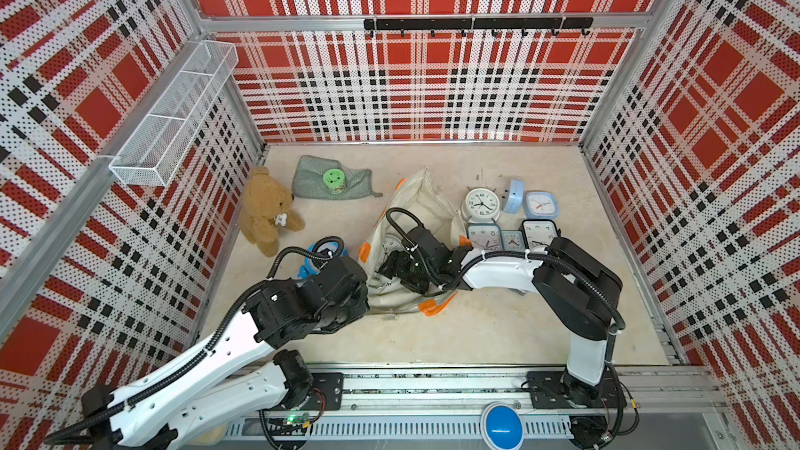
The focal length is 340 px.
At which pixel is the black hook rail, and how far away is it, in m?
(556, 24), 0.906 m
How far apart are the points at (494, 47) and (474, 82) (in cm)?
12.7
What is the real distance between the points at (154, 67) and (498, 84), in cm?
92.1
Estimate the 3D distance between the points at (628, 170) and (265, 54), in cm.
112.9
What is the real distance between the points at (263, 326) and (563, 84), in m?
1.054
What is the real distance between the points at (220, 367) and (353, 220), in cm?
64.4
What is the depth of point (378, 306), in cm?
83.7
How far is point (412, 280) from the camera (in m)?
0.795
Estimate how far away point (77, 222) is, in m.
0.555
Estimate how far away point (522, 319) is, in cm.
85.3
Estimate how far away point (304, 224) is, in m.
1.021
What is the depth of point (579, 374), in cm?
62.5
